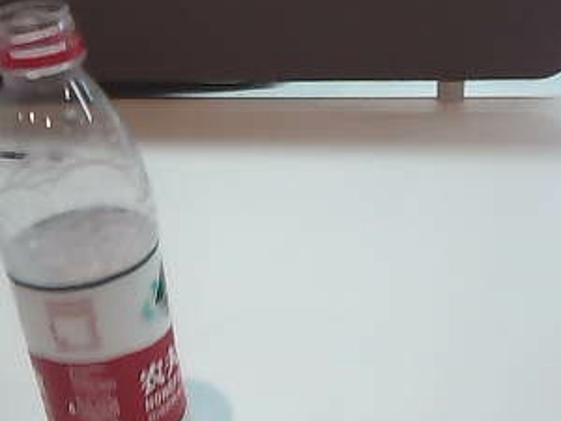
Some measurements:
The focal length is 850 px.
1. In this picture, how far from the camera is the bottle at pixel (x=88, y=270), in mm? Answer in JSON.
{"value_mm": 317}
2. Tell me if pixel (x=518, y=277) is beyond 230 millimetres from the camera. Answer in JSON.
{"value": true}
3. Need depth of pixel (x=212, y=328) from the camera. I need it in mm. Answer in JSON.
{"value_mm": 499}
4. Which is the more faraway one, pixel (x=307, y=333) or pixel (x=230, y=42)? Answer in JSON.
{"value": "pixel (x=230, y=42)"}
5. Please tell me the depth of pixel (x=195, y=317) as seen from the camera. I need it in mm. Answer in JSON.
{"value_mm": 509}
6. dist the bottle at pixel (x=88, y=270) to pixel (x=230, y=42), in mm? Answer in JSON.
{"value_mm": 486}
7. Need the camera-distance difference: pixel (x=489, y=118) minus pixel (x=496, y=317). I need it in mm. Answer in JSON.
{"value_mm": 237}
